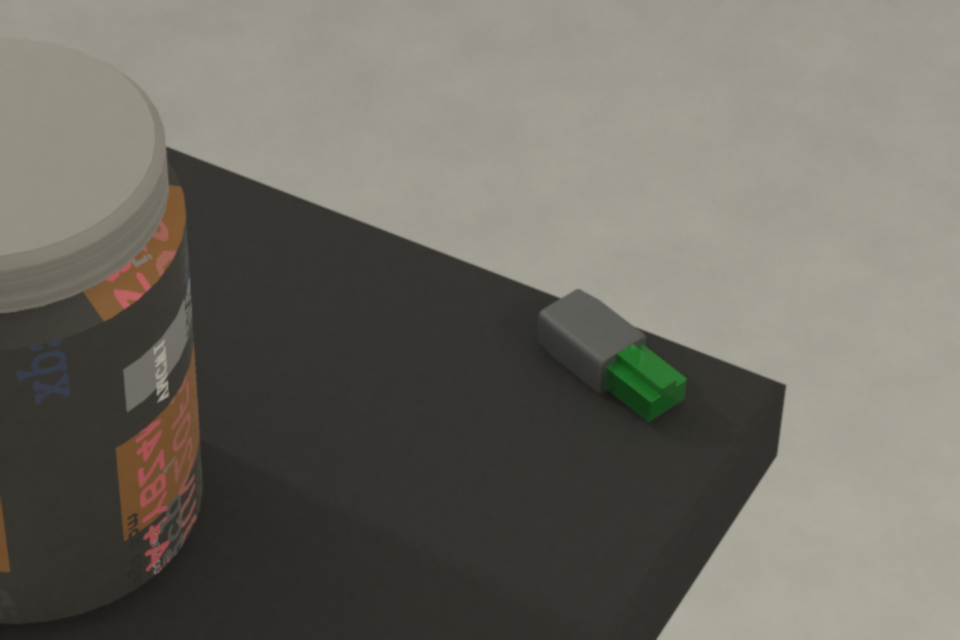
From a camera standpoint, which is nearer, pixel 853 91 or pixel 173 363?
pixel 173 363

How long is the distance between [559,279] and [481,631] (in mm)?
1262

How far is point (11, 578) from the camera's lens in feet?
2.037

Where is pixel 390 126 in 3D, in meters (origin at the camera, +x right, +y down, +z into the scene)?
(-0.060, -0.129, 2.002)

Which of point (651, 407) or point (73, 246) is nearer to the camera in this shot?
point (73, 246)

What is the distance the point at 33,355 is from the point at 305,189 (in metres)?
1.380

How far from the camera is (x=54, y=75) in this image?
604 mm

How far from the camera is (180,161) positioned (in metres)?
0.748

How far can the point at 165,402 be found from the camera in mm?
614

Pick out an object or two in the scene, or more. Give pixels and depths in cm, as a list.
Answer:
- plug (608, 354): 68.5 cm

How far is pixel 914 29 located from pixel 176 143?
1.713ft

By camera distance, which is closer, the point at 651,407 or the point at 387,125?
the point at 651,407

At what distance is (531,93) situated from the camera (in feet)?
6.661

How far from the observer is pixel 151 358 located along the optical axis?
23.66 inches

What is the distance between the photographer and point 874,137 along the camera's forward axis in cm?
200.5

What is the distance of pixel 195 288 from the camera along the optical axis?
0.715m

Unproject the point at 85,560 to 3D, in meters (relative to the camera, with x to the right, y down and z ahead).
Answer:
(-0.082, 0.050, 0.623)

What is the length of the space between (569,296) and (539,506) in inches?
2.28
